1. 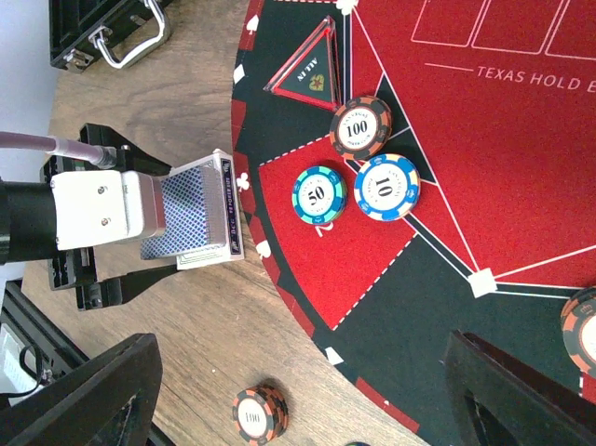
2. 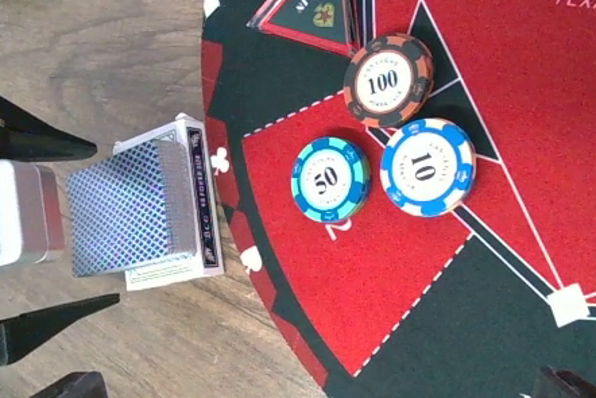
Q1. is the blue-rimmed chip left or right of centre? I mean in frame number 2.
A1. right

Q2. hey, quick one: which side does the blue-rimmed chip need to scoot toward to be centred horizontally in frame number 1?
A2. left

